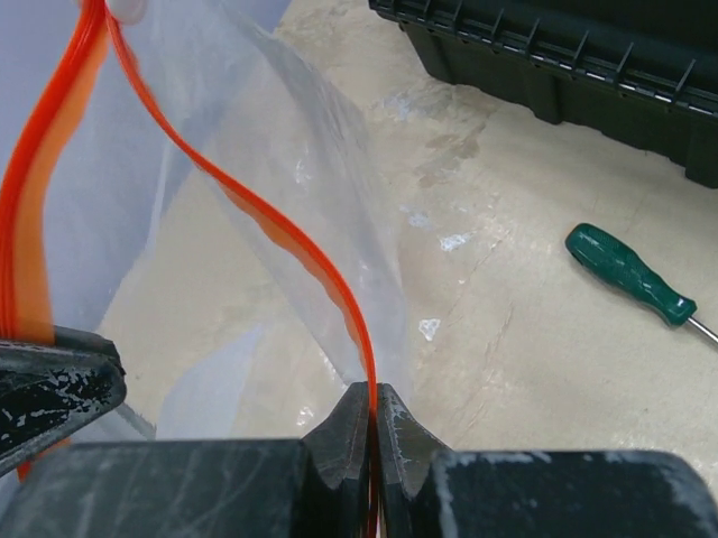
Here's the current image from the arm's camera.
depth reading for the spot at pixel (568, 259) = 33 centimetres.
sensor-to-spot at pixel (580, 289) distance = 32 centimetres.
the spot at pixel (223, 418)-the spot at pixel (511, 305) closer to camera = The spot at pixel (511, 305).
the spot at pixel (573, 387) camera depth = 30 centimetres.
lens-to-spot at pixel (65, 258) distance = 49 centimetres.
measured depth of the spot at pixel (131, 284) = 52 centimetres.
